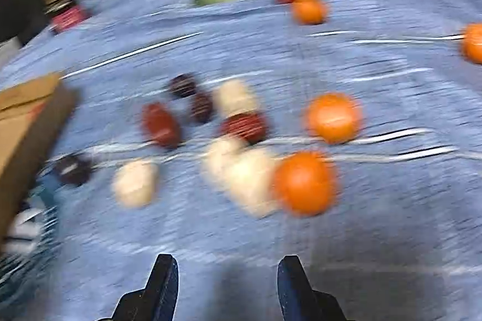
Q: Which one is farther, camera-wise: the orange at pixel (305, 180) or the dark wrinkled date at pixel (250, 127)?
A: It would be the dark wrinkled date.
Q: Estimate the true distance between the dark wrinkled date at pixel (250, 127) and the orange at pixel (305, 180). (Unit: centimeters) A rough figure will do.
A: Just about 7 cm.
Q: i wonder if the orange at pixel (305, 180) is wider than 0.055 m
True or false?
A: false
